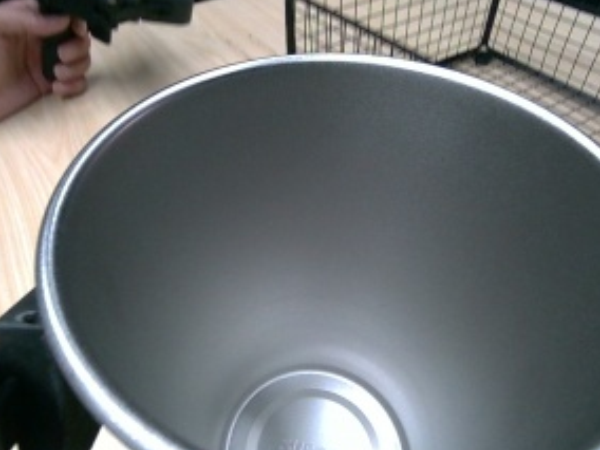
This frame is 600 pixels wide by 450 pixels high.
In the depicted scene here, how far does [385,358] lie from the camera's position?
0.129 metres

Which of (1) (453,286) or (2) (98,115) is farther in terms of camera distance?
(2) (98,115)

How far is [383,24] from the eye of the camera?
1.554 feet

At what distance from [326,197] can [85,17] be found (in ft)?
0.981

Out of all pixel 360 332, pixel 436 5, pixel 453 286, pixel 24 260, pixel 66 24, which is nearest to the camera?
pixel 453 286

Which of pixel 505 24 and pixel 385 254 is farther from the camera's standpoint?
pixel 505 24

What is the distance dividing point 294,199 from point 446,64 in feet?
1.157

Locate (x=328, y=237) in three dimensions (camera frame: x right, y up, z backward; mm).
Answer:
(7, -3, -122)

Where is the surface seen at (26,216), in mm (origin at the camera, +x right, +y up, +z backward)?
(-180, 6, -294)

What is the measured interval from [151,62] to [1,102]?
0.443 ft

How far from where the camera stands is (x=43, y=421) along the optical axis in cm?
6.5

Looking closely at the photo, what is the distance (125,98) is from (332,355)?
33.5cm

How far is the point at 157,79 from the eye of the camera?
410 millimetres

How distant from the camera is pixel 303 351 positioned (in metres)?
0.136

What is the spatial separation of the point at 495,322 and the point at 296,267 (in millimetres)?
51

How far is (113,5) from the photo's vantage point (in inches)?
12.33

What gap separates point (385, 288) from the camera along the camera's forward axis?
12.3cm

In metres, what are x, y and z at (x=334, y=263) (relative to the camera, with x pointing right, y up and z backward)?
(0.009, -0.010, -0.126)

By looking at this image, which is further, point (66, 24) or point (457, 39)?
point (457, 39)

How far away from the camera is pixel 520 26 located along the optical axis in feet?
1.500

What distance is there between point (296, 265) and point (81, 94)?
356 millimetres

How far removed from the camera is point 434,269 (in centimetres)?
11.1

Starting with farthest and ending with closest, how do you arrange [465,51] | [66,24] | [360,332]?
1. [465,51]
2. [66,24]
3. [360,332]
